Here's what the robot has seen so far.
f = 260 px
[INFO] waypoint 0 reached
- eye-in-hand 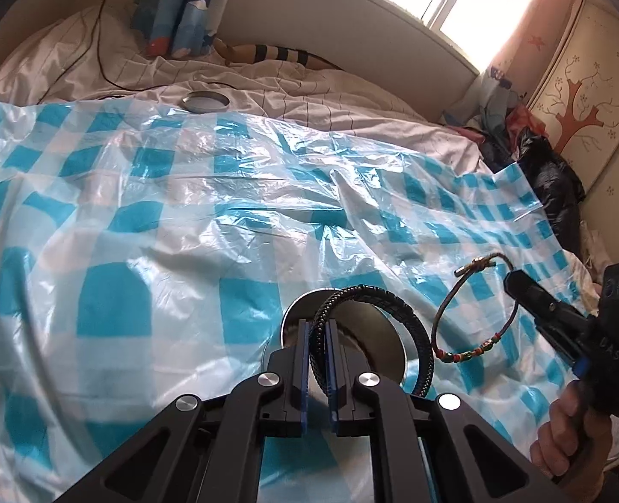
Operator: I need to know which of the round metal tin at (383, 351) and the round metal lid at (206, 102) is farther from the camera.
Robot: round metal lid
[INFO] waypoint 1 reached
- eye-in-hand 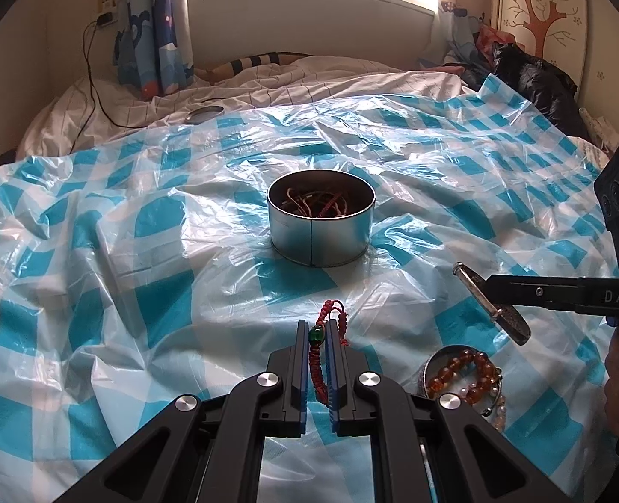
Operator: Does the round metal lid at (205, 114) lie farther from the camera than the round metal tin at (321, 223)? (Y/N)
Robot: Y
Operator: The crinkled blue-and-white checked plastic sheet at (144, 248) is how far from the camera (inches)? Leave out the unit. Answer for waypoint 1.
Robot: 8.2
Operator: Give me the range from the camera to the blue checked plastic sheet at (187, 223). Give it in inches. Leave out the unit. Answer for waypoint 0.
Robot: 8.8
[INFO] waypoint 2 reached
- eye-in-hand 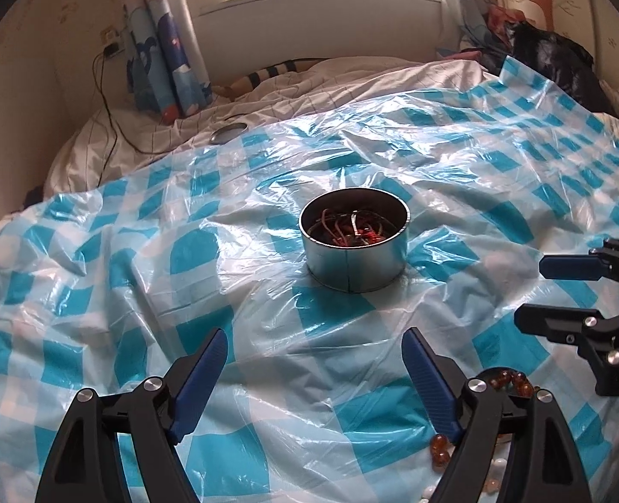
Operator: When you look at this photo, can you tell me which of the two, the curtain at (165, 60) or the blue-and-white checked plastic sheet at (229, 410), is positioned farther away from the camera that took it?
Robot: curtain
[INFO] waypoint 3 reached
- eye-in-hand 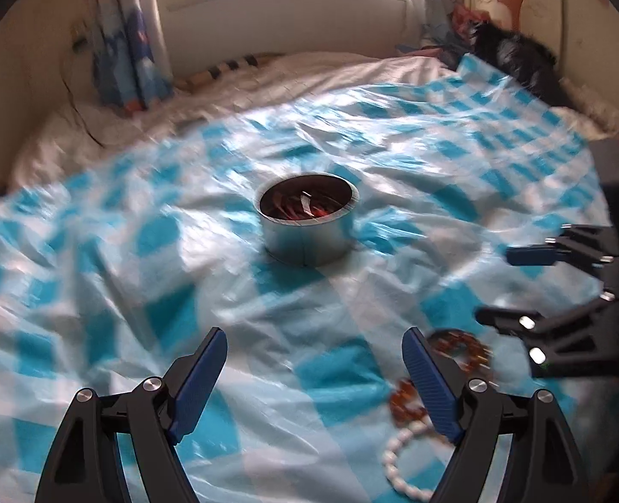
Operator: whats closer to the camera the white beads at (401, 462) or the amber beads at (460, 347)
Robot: white beads
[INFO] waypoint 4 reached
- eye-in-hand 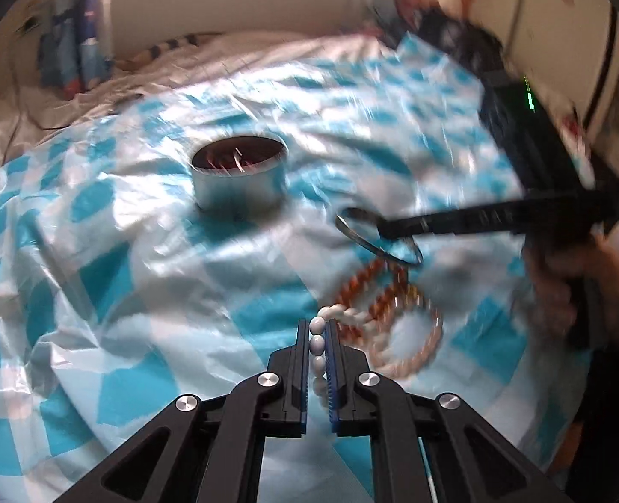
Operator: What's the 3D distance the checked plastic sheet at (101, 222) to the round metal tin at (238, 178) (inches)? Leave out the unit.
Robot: 5.6
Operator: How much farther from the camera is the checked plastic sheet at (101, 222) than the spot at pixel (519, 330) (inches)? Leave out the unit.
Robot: 1.5
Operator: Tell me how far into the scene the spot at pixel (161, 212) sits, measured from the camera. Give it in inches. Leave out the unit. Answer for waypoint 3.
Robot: 11.0
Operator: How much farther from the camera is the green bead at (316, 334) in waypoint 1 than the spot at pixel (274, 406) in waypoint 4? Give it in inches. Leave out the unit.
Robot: 2.1
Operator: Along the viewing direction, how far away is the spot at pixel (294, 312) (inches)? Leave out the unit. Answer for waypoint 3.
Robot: 7.8
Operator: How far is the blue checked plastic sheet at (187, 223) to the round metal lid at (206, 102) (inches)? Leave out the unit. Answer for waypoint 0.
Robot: 14.2
